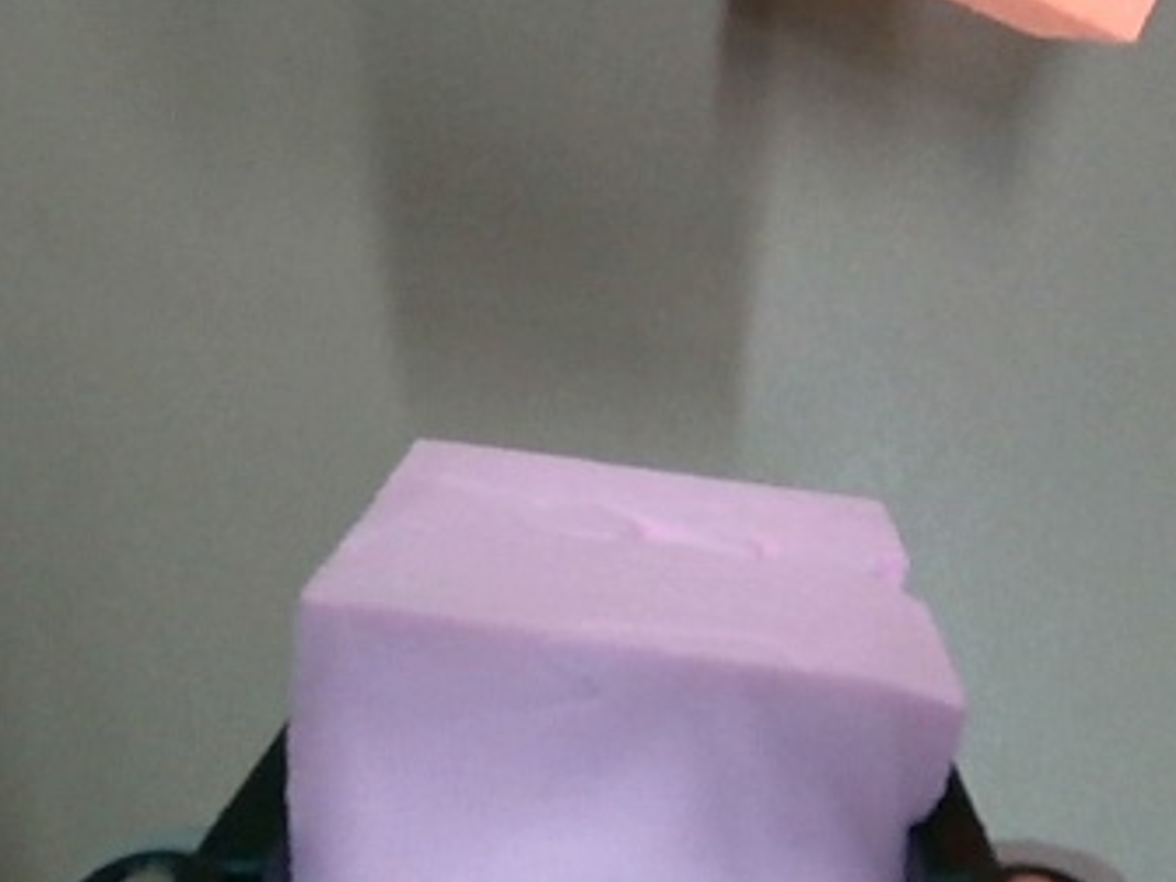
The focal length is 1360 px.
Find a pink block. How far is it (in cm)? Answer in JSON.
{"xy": [628, 719], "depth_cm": 12.3}
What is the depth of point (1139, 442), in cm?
26.9
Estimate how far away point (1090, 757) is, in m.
0.282
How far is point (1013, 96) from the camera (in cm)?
25.6
